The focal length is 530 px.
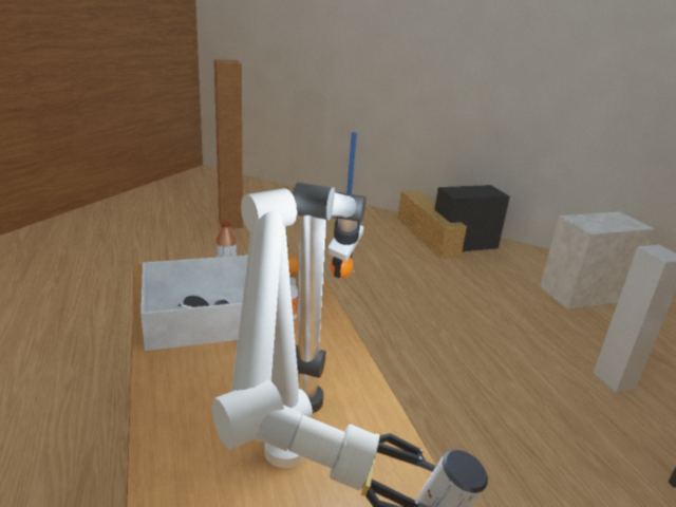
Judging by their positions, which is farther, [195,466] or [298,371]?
[298,371]

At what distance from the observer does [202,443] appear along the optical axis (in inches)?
46.75

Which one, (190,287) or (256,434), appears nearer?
(256,434)

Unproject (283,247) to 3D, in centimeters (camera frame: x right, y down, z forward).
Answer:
(-10.4, -1.1, 101.6)

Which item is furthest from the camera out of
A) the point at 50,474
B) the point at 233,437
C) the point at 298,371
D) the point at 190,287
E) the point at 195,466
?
the point at 50,474

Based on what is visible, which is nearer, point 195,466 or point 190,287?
point 195,466

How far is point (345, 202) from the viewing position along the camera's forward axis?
1204mm

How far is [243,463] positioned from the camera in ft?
3.759

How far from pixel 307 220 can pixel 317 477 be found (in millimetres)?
545

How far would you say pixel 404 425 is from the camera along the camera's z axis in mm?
1281

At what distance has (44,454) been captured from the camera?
86.35 inches

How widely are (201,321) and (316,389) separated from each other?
0.400 metres

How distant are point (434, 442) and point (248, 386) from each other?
1.871 metres

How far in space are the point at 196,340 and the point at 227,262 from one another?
1.079 feet

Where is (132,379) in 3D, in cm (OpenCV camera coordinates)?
(-52.4, 32.2, 135.7)

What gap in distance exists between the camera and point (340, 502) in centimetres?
107.5

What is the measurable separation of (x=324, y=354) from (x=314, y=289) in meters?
0.211

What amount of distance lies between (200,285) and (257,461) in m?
0.746

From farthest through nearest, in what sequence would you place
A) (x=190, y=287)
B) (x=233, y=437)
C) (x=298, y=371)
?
1. (x=190, y=287)
2. (x=298, y=371)
3. (x=233, y=437)

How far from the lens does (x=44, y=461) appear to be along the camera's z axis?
216.5cm

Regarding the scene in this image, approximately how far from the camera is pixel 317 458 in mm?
730

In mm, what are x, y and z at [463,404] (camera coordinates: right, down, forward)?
(623, 749, 2649)

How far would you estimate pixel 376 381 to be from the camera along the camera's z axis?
1.417 metres
